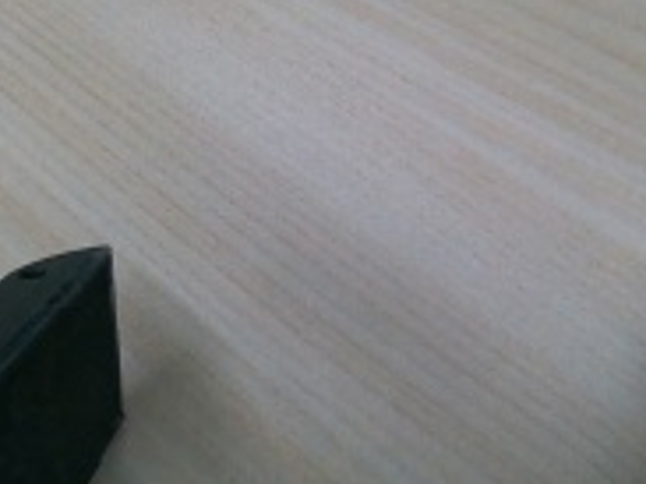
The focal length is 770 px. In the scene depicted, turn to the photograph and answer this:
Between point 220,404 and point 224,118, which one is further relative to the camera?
point 224,118

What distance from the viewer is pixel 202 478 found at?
0.097 meters

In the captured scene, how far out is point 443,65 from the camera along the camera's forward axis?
5.06 inches

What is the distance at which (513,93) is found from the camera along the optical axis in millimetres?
125

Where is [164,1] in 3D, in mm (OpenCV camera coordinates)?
(-28, -43, 137)

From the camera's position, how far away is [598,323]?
10.6 centimetres

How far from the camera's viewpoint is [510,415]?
100mm

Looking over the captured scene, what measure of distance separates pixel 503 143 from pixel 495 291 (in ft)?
0.085

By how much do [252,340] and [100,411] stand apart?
2.9 cm

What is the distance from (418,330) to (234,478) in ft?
0.102

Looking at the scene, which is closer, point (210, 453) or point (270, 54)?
point (210, 453)

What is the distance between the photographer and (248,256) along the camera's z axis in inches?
4.41

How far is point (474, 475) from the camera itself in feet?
0.316

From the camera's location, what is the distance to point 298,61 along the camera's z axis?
0.130 meters

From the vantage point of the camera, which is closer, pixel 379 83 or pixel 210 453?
pixel 210 453

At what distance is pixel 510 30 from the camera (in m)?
0.132

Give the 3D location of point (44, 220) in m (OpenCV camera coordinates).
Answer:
(-0.042, -0.003, 0.116)

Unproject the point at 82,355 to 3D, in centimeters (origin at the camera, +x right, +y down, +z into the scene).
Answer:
(-2.3, 1.1, 7.6)
